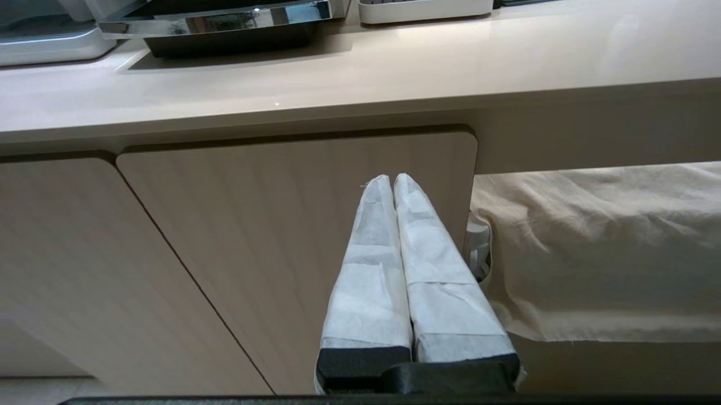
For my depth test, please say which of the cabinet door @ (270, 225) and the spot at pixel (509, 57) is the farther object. The cabinet door @ (270, 225)
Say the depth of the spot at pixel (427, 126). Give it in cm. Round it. 38 cm
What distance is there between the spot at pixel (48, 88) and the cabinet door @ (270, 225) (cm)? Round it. 34 cm
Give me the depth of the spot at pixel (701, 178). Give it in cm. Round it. 66 cm
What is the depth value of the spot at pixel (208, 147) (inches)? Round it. 16 in
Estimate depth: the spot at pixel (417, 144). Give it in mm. 383 mm
